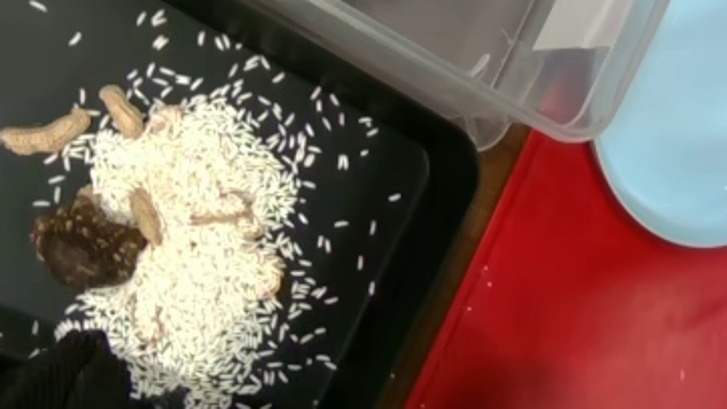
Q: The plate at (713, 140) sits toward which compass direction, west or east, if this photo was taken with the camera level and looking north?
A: East
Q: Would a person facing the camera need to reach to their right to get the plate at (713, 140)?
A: No
